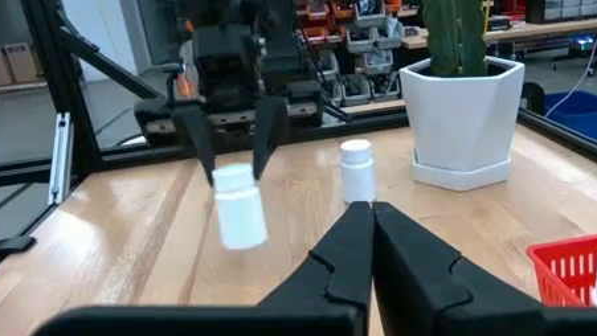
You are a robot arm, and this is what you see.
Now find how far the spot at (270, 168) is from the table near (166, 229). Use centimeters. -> 19.0 centimeters.
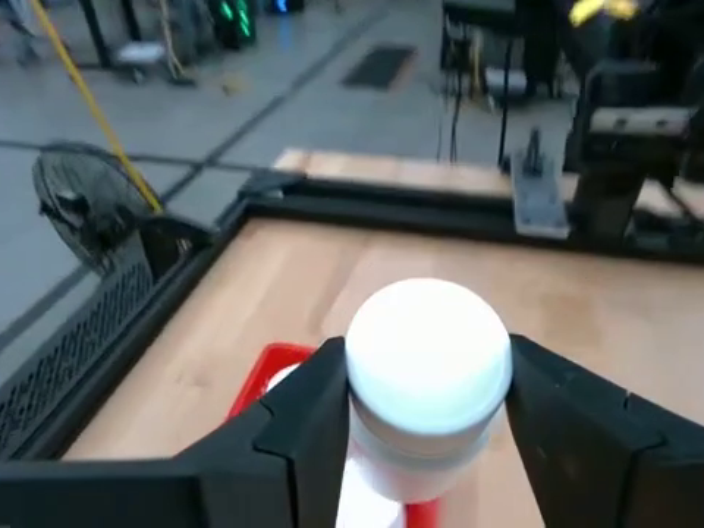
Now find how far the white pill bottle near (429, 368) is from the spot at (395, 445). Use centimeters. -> 1.7 centimeters.
